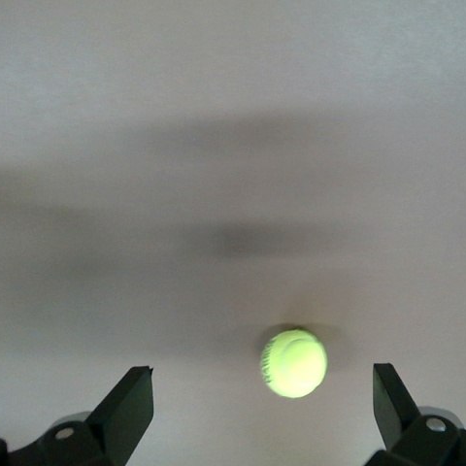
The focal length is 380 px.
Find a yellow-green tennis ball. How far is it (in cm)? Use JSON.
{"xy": [295, 363], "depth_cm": 36.9}
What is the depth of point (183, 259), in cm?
40.2
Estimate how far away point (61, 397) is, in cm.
50.0
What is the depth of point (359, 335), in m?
0.41
